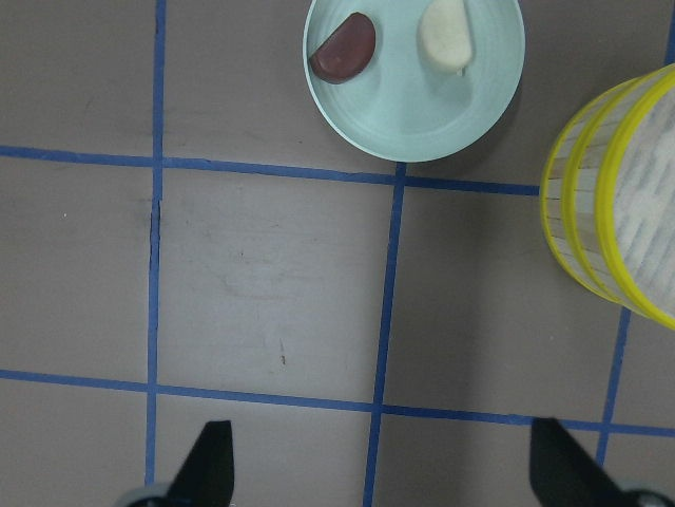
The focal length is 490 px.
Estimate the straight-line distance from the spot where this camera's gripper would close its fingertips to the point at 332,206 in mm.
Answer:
345

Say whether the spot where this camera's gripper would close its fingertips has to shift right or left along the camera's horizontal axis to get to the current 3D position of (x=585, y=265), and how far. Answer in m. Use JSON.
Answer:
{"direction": "right", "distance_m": 0.192}

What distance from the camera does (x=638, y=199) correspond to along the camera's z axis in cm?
39.1

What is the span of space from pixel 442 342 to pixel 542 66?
0.287 m

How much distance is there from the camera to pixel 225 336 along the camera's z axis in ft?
1.678

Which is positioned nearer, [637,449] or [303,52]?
[303,52]

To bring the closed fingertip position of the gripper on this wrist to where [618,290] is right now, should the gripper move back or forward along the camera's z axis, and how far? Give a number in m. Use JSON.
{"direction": "forward", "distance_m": 0.224}

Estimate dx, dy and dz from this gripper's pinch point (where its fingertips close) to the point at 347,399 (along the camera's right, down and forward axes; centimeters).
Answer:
(-0.6, 9.7, 35.6)

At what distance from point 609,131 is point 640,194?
62 mm

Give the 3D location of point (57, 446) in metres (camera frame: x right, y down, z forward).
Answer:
(-0.314, 0.213, 0.536)

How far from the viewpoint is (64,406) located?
0.529m

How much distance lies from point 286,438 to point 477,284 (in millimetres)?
261

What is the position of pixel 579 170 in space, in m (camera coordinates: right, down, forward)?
(0.193, -0.067, 0.397)

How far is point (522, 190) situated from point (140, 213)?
38.3 cm

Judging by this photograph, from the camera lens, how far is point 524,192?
479 mm

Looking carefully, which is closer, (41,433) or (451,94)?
(451,94)

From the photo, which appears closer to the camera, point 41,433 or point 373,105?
point 373,105

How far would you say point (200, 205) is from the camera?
19.40 inches

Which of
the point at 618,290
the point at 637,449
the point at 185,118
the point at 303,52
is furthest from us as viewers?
the point at 637,449

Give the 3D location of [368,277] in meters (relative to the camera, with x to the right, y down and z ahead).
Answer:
(0.027, 0.025, 0.497)

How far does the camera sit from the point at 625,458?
1.689ft

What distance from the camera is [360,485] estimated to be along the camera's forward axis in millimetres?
530

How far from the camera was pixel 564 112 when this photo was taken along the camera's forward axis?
467 millimetres

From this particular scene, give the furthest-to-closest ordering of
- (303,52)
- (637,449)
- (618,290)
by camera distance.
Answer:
(637,449) → (303,52) → (618,290)

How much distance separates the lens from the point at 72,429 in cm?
53.2

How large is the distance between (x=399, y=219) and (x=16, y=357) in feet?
1.425

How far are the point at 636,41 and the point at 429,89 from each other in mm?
197
